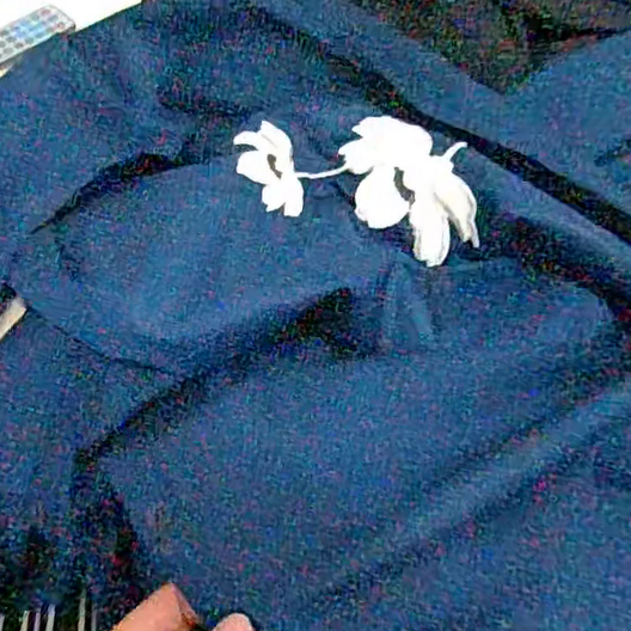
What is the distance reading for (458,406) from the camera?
1.421ft

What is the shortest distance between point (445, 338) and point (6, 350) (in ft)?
0.84

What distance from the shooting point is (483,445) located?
1.413 feet

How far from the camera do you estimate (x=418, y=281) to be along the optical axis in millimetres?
430

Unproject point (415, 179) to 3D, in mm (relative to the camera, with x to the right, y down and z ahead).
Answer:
(53, -75, 402)

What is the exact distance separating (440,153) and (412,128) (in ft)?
0.07

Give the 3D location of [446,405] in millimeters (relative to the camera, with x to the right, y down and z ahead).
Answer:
(73, 51, 435)

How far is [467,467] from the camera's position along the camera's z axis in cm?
43.3

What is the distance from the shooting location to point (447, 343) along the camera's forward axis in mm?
435

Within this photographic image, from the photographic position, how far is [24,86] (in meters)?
0.46

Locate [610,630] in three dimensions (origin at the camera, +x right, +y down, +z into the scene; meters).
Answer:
(0.144, 0.156, 0.395)

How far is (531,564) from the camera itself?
0.41m

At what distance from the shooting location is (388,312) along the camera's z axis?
1.430 feet

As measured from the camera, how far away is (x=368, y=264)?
0.43 m
